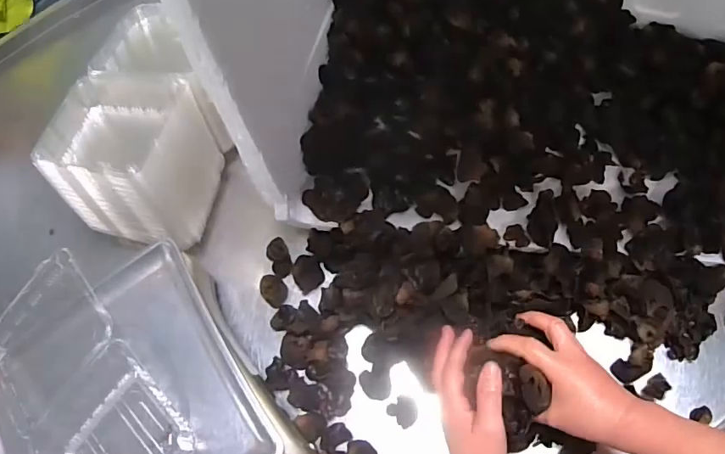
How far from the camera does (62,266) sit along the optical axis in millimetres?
498

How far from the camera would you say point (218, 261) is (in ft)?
2.02

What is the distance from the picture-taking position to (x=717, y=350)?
47.8 cm

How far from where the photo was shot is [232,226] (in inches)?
24.91

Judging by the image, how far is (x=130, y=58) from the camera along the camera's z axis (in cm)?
60.2

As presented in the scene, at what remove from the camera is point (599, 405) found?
0.38 metres

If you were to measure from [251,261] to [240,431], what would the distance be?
237mm

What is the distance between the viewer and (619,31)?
54.2cm

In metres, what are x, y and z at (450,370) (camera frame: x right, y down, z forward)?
(0.075, 0.128, 0.449)

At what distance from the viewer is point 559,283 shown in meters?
0.50

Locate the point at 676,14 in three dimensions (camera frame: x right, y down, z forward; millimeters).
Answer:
(375, -258, 510)

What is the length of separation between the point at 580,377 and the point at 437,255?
0.19m

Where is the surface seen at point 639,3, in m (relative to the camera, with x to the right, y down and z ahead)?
(0.322, -0.266, 0.513)

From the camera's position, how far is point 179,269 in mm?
484
